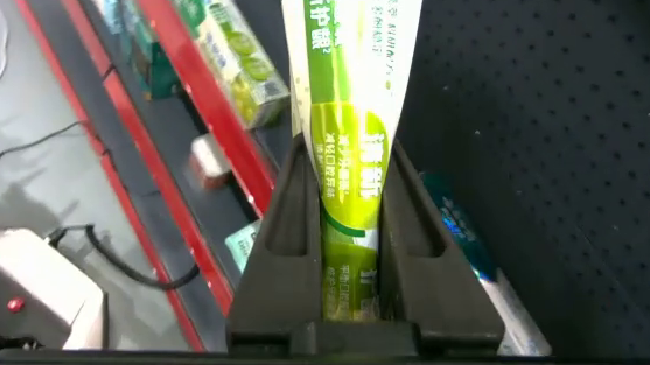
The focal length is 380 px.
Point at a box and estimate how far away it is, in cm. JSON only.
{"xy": [253, 86], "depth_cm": 36.5}
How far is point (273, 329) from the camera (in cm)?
6.5
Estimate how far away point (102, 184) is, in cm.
117.1
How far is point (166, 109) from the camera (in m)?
0.829
